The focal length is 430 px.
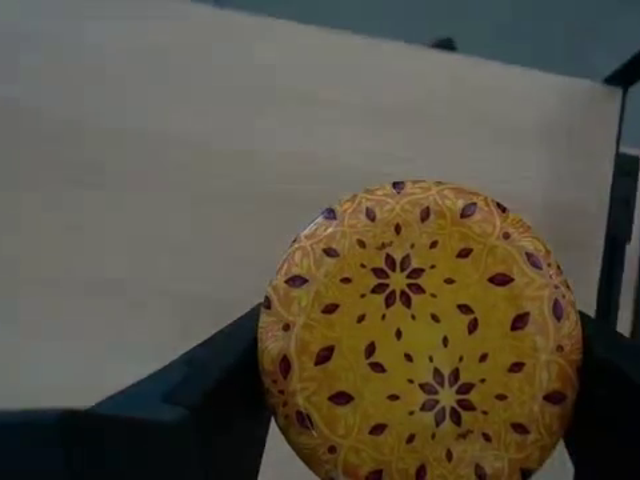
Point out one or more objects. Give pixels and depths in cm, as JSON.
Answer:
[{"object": "round orange patterned tin", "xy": [422, 332], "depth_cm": 7.5}]

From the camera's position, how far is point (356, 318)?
0.076 meters

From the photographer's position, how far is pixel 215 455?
0.064 metres

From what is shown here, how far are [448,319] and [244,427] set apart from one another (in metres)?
0.039

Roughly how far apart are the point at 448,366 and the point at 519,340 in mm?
13

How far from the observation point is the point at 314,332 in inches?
2.99

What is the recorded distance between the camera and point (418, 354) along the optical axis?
7.4 centimetres

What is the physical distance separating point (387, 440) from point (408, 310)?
2.2cm

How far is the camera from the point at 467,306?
2.93 inches

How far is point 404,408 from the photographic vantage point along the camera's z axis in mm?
73

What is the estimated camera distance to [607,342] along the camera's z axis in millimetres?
75

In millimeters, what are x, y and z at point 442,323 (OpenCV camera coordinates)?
(21, 15, 74)

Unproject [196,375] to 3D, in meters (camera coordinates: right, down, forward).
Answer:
(-0.018, 0.020, 0.067)

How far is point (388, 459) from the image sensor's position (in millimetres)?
72

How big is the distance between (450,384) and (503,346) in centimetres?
1.1
